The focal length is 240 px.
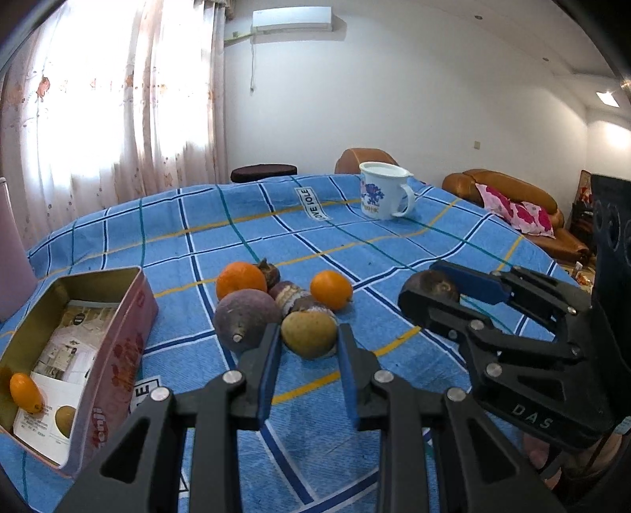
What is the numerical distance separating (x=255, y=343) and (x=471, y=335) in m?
0.13

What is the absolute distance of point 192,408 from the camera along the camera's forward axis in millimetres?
60

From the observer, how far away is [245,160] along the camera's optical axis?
2384 mm

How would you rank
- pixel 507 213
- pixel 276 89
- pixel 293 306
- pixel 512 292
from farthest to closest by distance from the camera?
pixel 276 89
pixel 507 213
pixel 293 306
pixel 512 292

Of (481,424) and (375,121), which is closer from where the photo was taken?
(481,424)

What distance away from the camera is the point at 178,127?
146.2cm

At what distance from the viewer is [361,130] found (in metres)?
2.25

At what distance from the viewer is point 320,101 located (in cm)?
211.4

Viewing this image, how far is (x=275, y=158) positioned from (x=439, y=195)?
88.20 inches

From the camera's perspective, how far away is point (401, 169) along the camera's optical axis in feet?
1.45

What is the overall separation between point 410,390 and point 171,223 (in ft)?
1.34

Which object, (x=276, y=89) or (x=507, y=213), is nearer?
(x=507, y=213)

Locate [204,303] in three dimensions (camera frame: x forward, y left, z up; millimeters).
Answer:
(215, 108, -45)

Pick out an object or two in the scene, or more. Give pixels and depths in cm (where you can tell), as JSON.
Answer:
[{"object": "small yellow-brown fruit", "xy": [308, 334], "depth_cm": 10.7}, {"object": "small orange fruit", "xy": [25, 393]}, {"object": "open pink tin", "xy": [117, 355], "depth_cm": 11.6}, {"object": "floral cushion", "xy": [513, 205]}, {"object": "purple round fruit", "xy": [246, 316], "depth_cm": 15.1}, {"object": "blue checked cloth", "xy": [244, 233], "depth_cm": 36.2}]

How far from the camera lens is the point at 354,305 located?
0.744 ft

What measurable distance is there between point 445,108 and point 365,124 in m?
0.99

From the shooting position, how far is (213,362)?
0.16 metres

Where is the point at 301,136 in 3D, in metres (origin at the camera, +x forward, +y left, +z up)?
(2.293, 0.138, 1.240)
